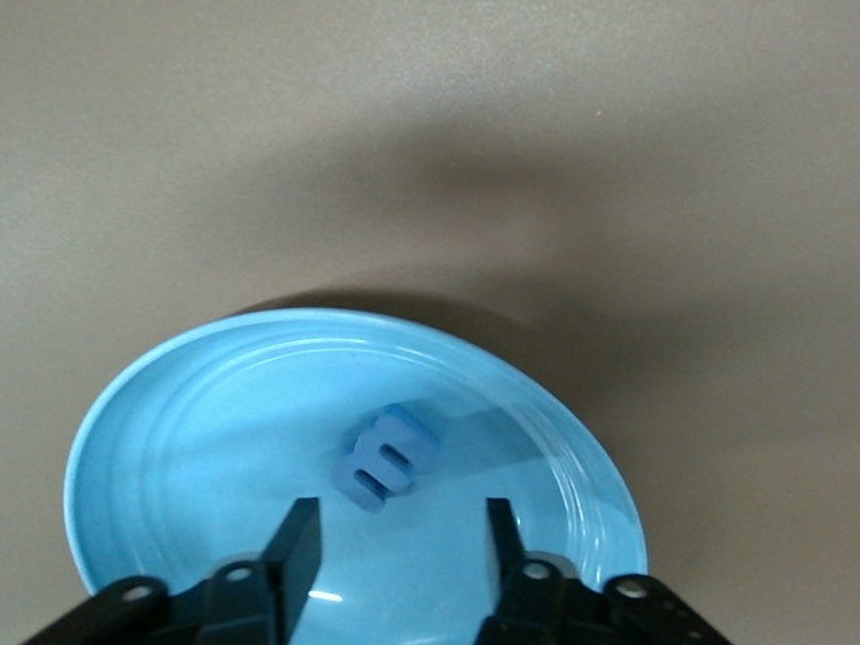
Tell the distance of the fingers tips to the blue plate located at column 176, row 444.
3.3 in.
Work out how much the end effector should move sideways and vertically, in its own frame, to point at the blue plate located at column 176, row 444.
3.1 in left and 0.8 in up.
